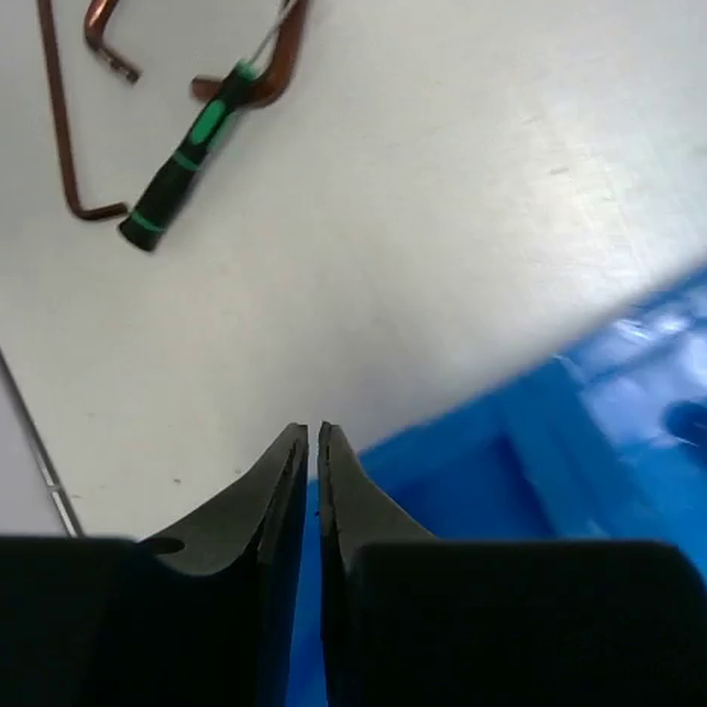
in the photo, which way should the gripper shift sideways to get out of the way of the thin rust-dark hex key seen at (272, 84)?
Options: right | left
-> right
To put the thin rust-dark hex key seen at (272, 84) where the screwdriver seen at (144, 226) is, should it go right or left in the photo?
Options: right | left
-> left
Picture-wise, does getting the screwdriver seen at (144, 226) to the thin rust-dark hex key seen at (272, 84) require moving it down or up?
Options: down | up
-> up
